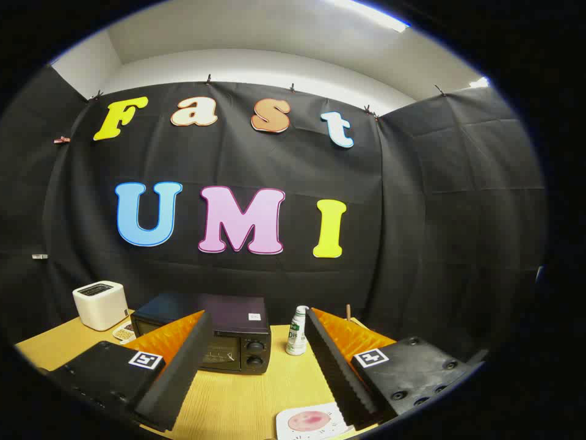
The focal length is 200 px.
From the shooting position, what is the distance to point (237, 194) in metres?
0.811

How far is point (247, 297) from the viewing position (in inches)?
21.21

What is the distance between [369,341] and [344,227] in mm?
919

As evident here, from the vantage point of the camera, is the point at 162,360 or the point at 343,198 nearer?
the point at 162,360

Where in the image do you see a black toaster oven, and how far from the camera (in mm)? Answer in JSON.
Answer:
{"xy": [226, 339], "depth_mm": 332}

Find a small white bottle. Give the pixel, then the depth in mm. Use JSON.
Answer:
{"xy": [297, 331], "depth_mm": 485}

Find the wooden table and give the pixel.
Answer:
[244,397]

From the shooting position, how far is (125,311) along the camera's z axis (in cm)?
46.7

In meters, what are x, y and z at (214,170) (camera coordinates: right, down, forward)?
(-0.328, -0.249, 0.786)

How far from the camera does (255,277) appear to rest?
0.807 m

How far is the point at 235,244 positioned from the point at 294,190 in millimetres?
377

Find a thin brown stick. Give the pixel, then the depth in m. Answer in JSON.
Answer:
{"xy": [348, 311], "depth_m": 0.588}

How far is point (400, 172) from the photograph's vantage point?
1.033m

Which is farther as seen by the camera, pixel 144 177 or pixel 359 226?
pixel 359 226

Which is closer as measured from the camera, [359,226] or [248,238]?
[248,238]

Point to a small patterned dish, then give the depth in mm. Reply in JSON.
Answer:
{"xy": [126, 332], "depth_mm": 372}

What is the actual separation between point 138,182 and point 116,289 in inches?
20.63

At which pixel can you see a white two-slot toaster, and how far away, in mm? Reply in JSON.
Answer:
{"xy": [100, 304], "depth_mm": 345}

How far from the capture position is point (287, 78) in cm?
99.9

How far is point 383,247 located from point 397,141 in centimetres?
75.4

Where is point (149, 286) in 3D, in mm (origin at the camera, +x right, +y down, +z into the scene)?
(-593, 322, 641)

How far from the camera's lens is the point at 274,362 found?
43.5 centimetres

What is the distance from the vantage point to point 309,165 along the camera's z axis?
0.943 metres
